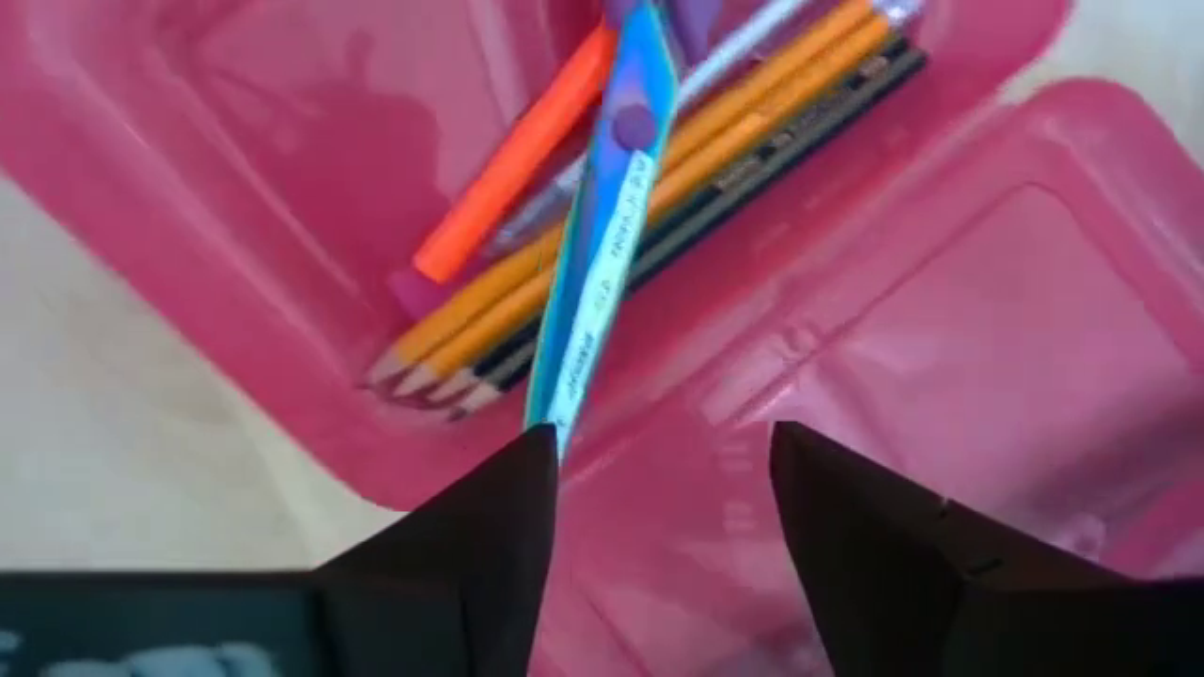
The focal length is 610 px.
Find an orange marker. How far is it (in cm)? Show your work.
Location: (578, 83)
Endpoints: (427, 274), (616, 35)
Span in pixels = √((616 - 427)² + (274 - 35)²) = 305 px
Physical span ≈ 7.1 cm
Distance = focal length · physical span / span in pixels = 610 · 7.1 / 305 = 14.2 cm
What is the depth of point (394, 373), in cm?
14.8
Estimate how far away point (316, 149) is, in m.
0.142
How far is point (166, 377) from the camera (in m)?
0.146
